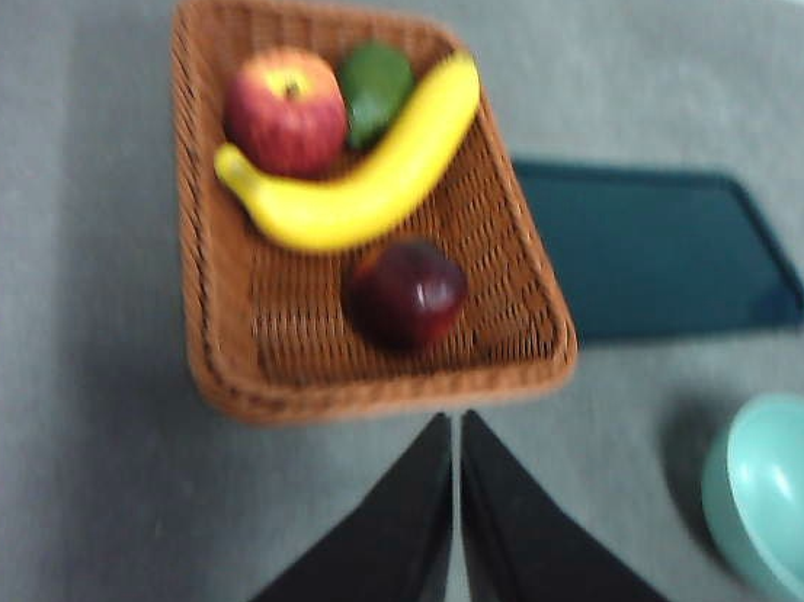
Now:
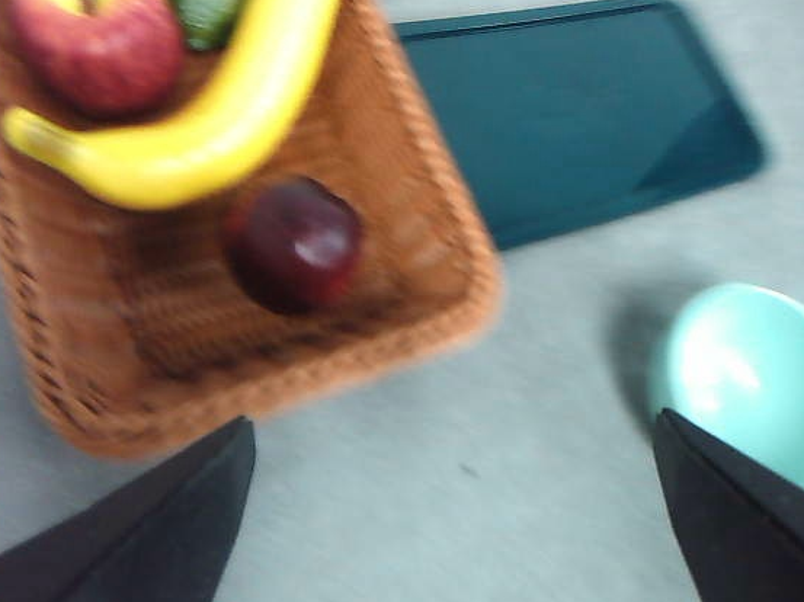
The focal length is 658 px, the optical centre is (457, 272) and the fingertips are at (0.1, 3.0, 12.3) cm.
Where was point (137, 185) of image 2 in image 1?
[294, 226]
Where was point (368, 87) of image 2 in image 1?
[481, 193]
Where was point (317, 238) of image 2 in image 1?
[433, 284]
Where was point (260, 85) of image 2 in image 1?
[402, 172]
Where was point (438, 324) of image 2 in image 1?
[523, 372]
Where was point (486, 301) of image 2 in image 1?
[564, 365]
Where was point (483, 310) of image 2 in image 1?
[562, 371]
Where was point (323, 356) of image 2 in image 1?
[424, 377]
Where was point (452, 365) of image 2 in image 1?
[518, 430]
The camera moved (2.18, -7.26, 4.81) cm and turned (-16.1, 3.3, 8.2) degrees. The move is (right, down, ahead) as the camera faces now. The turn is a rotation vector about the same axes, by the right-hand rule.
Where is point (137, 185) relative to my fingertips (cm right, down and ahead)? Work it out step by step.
Same point in image 1: (294, 226)
Lens distortion: small
Without the rotation = (294, 226) rotated by (16.1, -3.3, -8.2) degrees = (223, 59)
Disparity in y = 59 - 185 = -126 px
Pixels from centre = 59 - 272 = -213 px
Depth = (focal length × move down - pixels from centre × move ahead) / disparity = (658 × (-7.26) - (-213) × 4.81) / (-126) = (-4777.08 - (-1024.53)) / (-126) = -3752.55 / (-126) = 29.8 cm
Right of the camera = (x - centre x) × depth / focal length = (137 - 457) × 29.8 / 658 = -14.5 cm
Down from the camera = (y - centre y) × depth / focal length = (185 - 272) × 29.8 / 658 = -3.9 cm
From the fingertips = (right, down, depth) - fingertips = (-14.5, -3.9, 29.8) - (0.1, 3.0, 12.3) = (-14.6, -6.9, 17.5) cm
Between the fingers? no
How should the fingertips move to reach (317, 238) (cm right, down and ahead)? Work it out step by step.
Same point in image 1: (433, 284)
Lens distortion: small
Without the rotation = (433, 284) rotated by (16.1, -3.3, -8.2) degrees = (382, 102)
Disparity in y = 102 - 238 = -136 px
Pixels from centre = 102 - 272 = -170 px
Depth = (focal length × move down - pixels from centre × move ahead) / disparity = (658 × (-7.26) - (-170) × 4.81) / (-136) = (-4777.08 - (-817.7)) / (-136) = -3959.38 / (-136) = 29.1 cm
Right of the camera = (x - centre x) × depth / focal length = (317 - 457) × 29.1 / 658 = -6.2 cm
Down from the camera = (y - centre y) × depth / focal length = (238 - 272) × 29.1 / 658 = -1.5 cm
From the fingertips = (right, down, depth) - fingertips = (-6.2, -1.5, 29.1) - (0.1, 3.0, 12.3) = (-6.3, -4.5, 16.8) cm
Between the fingers? no
